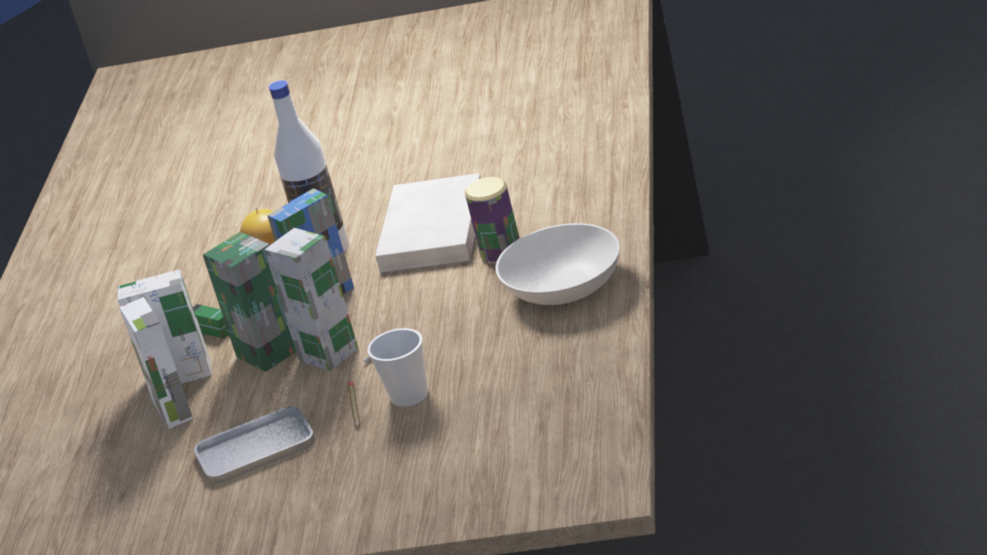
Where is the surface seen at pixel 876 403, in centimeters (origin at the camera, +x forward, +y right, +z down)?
(401.1, 68.9, 22.7)

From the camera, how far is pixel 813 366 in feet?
13.615

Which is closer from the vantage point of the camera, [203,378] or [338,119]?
[203,378]

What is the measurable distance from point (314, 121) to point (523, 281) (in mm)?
796

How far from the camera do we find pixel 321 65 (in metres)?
4.199

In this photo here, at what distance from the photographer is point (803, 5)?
544.7 centimetres

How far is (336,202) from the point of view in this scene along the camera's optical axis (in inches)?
139.73

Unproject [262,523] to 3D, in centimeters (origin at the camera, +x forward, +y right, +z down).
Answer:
(299.7, -31.0, 33.1)

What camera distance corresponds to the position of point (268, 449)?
10.296 ft

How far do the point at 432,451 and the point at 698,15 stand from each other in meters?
2.687

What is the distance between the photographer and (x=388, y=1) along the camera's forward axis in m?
4.301

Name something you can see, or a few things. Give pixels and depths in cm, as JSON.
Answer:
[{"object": "cup", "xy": [400, 365], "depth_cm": 311.5}, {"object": "can", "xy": [491, 216], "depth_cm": 339.2}]

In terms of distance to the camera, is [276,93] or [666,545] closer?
[276,93]

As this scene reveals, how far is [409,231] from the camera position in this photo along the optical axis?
11.551ft

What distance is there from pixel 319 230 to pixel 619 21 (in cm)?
93.6

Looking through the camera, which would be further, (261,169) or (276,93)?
(261,169)

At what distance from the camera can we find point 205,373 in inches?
131.53

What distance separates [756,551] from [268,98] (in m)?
1.231
